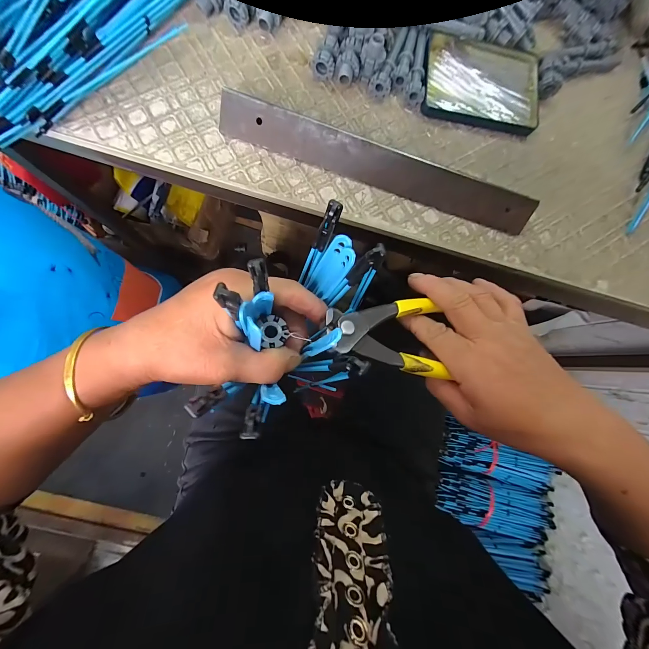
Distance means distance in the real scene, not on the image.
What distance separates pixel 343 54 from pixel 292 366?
1.031 feet

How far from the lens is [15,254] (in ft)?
1.04

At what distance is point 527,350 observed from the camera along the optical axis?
0.20 meters

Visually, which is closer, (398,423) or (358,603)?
(358,603)

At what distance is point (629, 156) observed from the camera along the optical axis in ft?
1.09

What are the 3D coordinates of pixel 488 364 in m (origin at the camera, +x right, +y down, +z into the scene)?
(0.105, 0.026, 0.186)

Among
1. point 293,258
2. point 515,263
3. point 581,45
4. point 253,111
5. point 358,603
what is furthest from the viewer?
point 293,258

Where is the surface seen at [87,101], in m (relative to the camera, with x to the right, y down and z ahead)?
(-0.221, -0.208, 0.270)

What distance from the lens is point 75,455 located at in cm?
96.8

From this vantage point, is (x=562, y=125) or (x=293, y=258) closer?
(x=562, y=125)

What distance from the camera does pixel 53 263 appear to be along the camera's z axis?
1.187ft

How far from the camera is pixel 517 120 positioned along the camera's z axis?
0.31 m

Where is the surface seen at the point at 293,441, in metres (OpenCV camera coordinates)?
(-0.045, 0.169, 0.418)

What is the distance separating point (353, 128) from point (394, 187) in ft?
0.25

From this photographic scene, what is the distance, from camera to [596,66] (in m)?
0.33

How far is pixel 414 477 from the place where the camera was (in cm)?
36.8

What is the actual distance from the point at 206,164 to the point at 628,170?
463 millimetres

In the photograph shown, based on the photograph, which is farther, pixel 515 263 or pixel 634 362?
pixel 634 362

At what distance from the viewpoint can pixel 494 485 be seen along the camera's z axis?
687 mm

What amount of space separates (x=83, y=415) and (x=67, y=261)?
1.042ft

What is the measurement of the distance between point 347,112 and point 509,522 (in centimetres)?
87.3

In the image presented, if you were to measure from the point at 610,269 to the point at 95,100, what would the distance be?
1.790 feet

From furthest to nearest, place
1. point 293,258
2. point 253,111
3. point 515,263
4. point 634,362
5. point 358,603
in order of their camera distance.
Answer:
point 293,258, point 634,362, point 515,263, point 253,111, point 358,603
